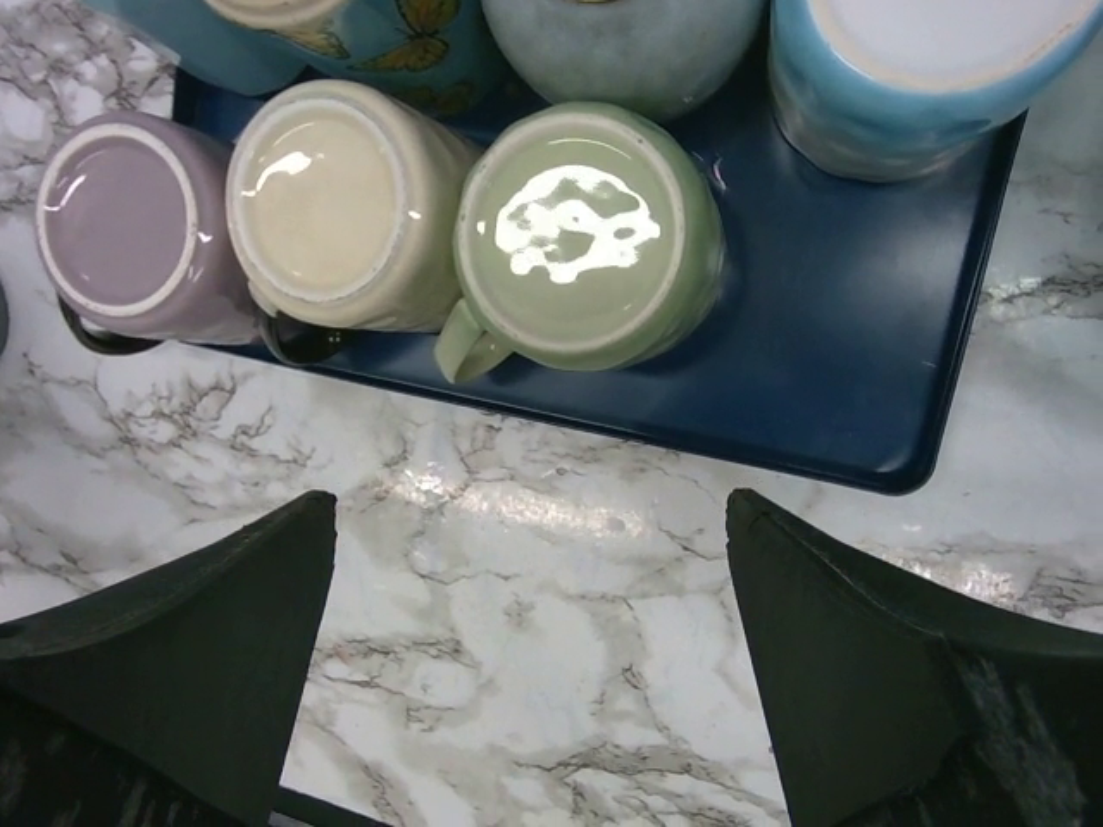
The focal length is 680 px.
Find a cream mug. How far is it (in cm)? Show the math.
Location: (345, 207)
Edges: (327, 327), (366, 87)
Span in the image = √((366 - 327)² + (327 - 87)²) = 243 px
True span ≈ 8.1 cm
Depth = focal length · true span / span in the image = 680 · 8.1 / 243 = 22.7 cm
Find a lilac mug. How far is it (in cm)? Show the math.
Location: (130, 224)
Edges: (147, 114), (147, 338)
Span in the image = 338 - 114 = 224 px
True span ≈ 8.2 cm
Depth = focal length · true span / span in the image = 680 · 8.2 / 224 = 24.9 cm
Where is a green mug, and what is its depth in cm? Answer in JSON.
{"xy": [586, 233], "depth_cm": 20.3}
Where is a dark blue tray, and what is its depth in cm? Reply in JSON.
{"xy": [862, 345], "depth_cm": 26.7}
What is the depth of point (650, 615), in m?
0.308
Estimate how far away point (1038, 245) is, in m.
0.247
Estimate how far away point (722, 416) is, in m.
0.285
